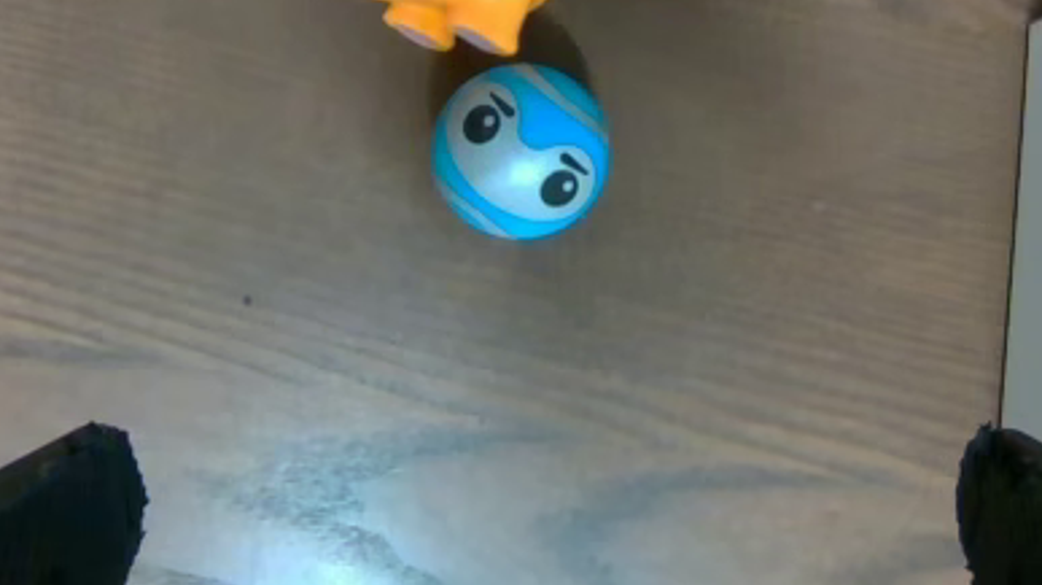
Q: Planning a pinch grasp on the blue face ball: how wide is it? No need to be exact. Reply in plain English.
A: Something like 0.05 m.
